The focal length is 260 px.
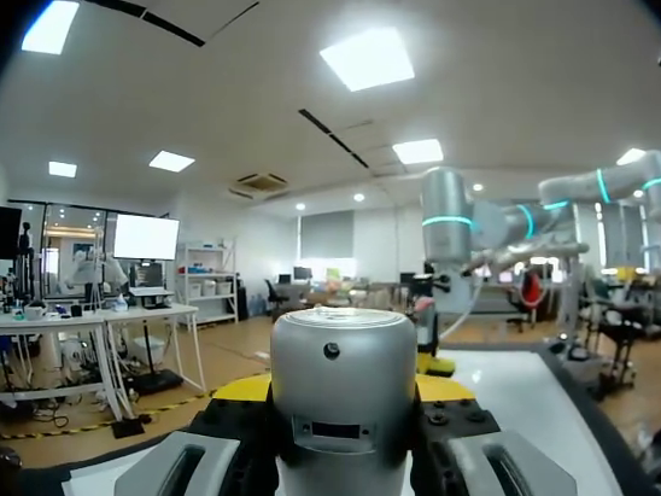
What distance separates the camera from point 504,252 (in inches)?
56.11

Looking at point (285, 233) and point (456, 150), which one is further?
point (285, 233)

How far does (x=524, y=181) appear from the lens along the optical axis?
137.04 inches

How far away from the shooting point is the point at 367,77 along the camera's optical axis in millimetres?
1776

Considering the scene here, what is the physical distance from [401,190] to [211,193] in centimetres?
367.4

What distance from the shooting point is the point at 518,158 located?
287.6 centimetres

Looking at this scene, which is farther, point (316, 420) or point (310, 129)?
point (310, 129)

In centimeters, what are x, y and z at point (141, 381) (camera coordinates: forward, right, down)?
(155.2, -169.3, 111.4)

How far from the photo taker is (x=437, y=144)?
115.08 inches

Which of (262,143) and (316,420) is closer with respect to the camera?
(316,420)

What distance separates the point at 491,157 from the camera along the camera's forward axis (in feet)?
9.963

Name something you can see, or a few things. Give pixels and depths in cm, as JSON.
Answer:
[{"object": "probe", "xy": [343, 368], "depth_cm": 6.7}, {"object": "small rectangular plate", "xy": [343, 432], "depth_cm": 6.3}]

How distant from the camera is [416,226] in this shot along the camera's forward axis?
15.939 ft

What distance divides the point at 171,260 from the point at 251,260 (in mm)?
3434

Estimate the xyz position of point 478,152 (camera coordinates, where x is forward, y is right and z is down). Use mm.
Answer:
(2984, 2035, -1388)

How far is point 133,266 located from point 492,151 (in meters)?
4.345

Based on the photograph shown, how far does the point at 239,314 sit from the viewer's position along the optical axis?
4.911 metres

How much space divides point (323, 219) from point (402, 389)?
5725mm
